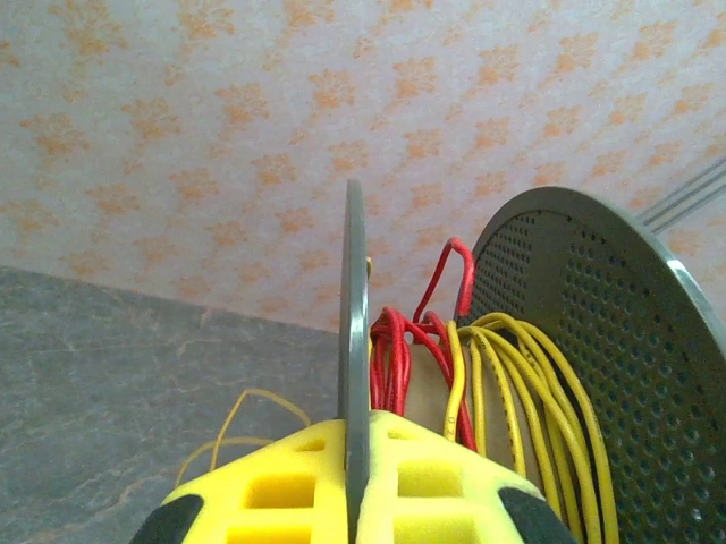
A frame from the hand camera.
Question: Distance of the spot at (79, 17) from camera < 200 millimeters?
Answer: no

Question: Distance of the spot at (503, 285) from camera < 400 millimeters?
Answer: yes

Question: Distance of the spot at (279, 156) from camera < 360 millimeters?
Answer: no

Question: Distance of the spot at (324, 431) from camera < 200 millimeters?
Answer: yes

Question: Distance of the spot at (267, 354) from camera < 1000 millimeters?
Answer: yes

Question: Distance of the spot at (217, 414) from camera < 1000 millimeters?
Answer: yes

